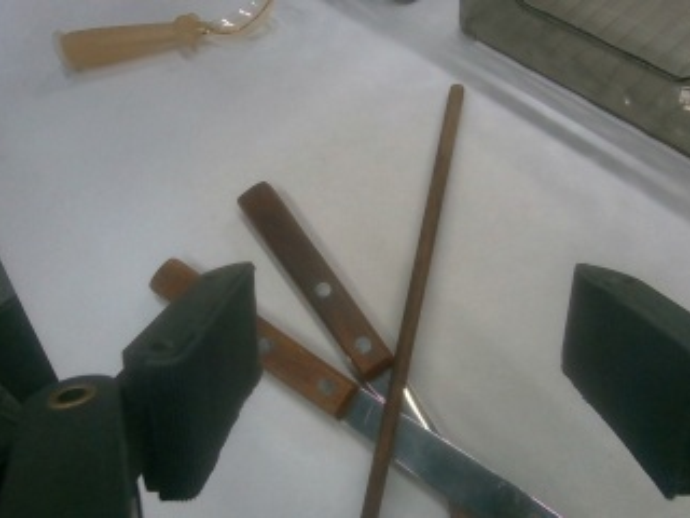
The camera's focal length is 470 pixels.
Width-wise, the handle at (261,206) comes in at 1.4 centimetres.
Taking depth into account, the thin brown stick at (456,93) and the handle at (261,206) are 10.5 centimetres apart.
